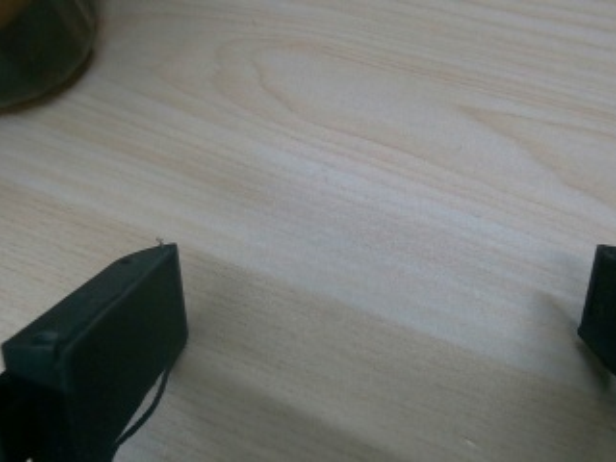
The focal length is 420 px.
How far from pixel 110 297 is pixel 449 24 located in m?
0.137

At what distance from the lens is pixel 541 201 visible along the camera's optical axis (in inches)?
4.26

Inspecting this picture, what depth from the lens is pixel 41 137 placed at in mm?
133

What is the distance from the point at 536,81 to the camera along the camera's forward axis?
0.417 feet

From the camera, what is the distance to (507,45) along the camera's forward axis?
135 mm

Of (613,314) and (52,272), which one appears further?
(52,272)

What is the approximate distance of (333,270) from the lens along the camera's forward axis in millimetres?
105

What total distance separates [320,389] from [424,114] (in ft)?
0.276

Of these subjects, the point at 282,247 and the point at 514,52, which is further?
the point at 514,52

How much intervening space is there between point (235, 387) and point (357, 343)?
0.029 m

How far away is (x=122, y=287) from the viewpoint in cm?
6.7

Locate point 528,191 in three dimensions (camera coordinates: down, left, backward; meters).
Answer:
(-0.011, -0.060, -0.110)

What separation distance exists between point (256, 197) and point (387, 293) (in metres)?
0.044

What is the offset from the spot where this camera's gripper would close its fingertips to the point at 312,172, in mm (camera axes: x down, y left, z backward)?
(-23, 17, -7)

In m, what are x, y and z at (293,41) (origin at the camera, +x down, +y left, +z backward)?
(-0.065, 0.005, -0.143)

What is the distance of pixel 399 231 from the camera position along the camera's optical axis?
10.8 cm

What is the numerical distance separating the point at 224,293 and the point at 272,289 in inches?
0.46

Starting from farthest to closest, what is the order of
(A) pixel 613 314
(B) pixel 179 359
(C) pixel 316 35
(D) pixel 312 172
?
(C) pixel 316 35 > (D) pixel 312 172 > (B) pixel 179 359 > (A) pixel 613 314

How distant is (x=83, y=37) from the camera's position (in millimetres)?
138

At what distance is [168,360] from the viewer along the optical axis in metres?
0.079

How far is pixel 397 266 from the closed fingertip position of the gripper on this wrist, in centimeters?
0.9

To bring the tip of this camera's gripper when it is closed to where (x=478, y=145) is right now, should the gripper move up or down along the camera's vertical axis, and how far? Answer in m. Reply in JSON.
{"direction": "up", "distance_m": 0.031}

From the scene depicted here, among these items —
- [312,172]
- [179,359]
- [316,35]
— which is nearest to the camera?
[179,359]

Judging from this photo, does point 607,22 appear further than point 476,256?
Yes

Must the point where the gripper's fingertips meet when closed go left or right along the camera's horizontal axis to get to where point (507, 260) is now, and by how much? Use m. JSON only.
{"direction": "right", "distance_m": 0.032}

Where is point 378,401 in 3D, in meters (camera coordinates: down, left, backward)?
(0.037, -0.015, -0.090)
